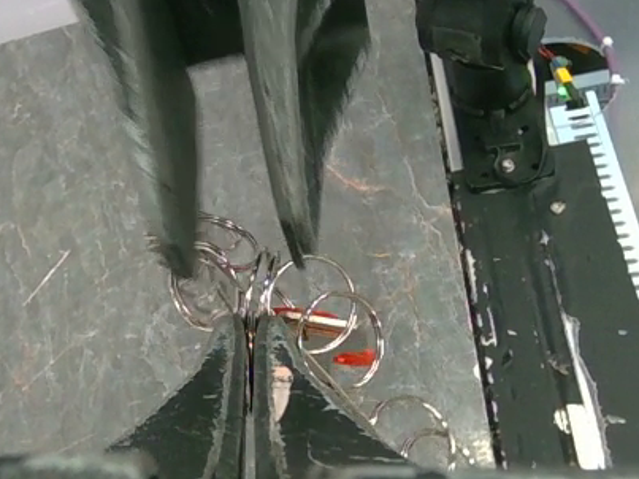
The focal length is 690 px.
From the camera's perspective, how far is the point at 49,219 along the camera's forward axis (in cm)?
69.0

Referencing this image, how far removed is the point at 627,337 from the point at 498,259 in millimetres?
106

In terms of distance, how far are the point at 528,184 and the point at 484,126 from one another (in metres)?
0.064

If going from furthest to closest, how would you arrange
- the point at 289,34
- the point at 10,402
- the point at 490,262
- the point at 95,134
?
the point at 95,134
the point at 10,402
the point at 490,262
the point at 289,34

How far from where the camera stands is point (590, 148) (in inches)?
22.79

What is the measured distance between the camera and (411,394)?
514mm

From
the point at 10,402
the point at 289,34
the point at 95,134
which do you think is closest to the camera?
the point at 289,34

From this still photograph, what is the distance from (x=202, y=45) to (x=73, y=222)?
0.545m

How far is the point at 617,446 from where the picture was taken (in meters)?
0.463

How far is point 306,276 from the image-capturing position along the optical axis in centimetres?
58.5

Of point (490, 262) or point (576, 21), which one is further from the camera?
point (576, 21)

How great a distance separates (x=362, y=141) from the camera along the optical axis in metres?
0.643

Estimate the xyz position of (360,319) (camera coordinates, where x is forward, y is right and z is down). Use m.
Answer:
(0.553, 0.032, 0.064)

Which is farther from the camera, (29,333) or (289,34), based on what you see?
(29,333)

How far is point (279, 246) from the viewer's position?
0.605 metres

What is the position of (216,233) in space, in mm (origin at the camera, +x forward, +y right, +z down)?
(629, -96, -5)

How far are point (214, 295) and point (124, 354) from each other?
3.73 inches

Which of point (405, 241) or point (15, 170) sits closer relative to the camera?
point (405, 241)

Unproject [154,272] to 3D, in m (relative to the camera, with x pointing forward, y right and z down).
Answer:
(0.624, -0.153, 0.030)

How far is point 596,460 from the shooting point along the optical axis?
0.462 m

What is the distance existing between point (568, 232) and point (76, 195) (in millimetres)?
471

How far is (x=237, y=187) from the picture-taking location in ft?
2.130

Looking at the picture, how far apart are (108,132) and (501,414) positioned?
494 millimetres
